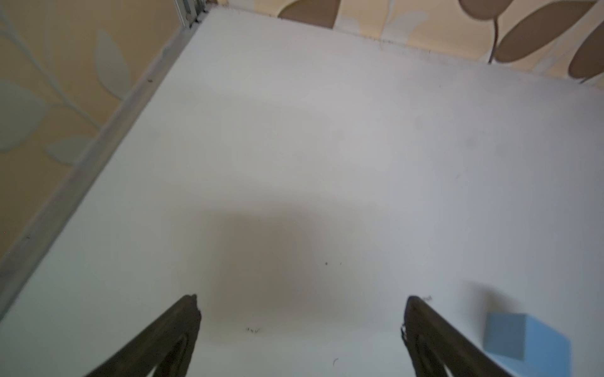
**Question:** In the wrist view, how should the gripper be shifted to sit in line with the light-blue cube at (523, 343)?
Options: 15.1 cm to the right, 6.6 cm up | 15.1 cm to the left, 6.6 cm up | 15.1 cm to the left, 6.6 cm down | 15.1 cm to the right, 6.6 cm down
**Answer:** 15.1 cm to the right, 6.6 cm down

**Question:** What's the approach-axis offset to the light-blue cube at (523, 343) from the fingertips?
**Answer:** 2.1 cm

